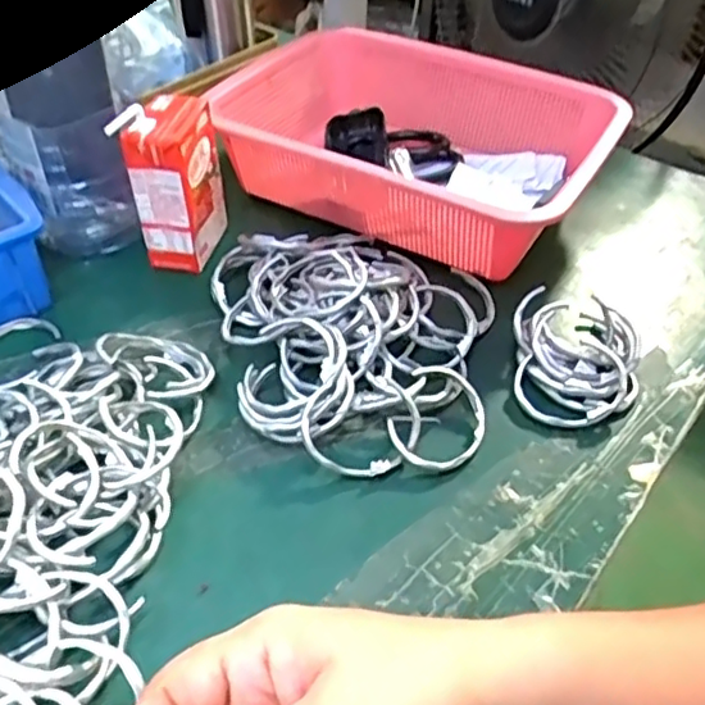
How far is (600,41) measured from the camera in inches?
30.54

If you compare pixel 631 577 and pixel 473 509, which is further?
pixel 631 577

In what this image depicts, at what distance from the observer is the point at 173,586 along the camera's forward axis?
0.358 meters

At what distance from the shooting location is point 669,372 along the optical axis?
46.6 centimetres

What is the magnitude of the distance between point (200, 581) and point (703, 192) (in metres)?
0.528

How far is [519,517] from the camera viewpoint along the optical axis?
388mm

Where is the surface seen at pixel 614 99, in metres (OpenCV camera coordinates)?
(0.206, -0.199, 0.562)

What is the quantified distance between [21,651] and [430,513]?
210 mm

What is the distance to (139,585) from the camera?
1.167 ft

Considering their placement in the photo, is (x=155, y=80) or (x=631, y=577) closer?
(x=155, y=80)

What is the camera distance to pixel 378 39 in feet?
2.060

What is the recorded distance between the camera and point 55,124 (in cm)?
51.9

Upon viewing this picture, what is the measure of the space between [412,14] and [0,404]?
1.671 m

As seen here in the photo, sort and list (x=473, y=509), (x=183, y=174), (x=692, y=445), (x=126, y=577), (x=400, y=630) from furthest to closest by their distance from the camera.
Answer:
(x=692, y=445)
(x=183, y=174)
(x=473, y=509)
(x=126, y=577)
(x=400, y=630)

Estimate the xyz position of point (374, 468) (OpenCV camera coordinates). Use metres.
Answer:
(0.013, 0.065, 0.402)

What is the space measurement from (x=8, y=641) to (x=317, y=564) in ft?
0.493

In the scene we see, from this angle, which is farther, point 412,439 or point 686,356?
point 686,356

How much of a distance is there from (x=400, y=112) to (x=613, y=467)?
15.58 inches

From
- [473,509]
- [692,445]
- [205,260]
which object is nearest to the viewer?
[473,509]

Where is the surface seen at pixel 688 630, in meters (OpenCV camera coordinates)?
(0.129, 0.106, 0.274)

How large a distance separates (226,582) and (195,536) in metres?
0.031

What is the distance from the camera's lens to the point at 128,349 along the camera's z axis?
0.460 metres

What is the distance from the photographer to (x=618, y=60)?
77.2cm
